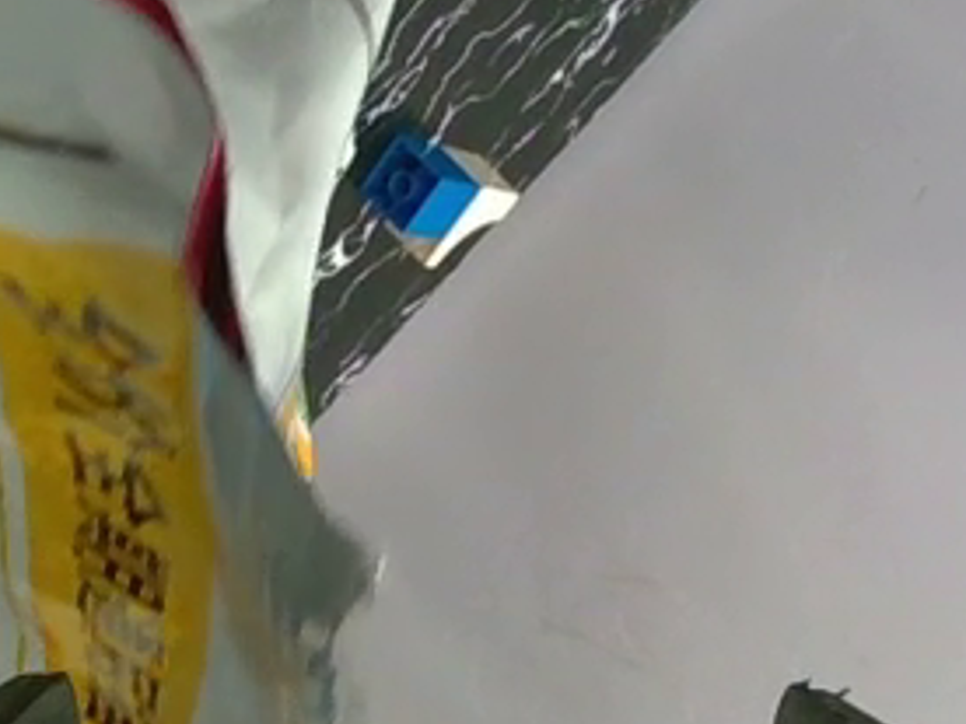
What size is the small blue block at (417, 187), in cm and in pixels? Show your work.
Actual span ≈ 4.6 cm
Edge pixels: (378, 156), (457, 219)
Apparent span = √((457 − 378)² + (219 − 156)²) = 101 px
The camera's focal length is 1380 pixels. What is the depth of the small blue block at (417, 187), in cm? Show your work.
Distance from the camera = focal length × actual span / apparent span = 1380 × 4.6 / 101 = 62.9 cm
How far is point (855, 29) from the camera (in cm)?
72.1
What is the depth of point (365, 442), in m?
0.809
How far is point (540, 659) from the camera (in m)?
0.773
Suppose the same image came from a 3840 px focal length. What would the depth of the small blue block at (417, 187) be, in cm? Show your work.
Distance from the camera = focal length × actual span / apparent span = 3840 × 4.6 / 101 = 174.9 cm
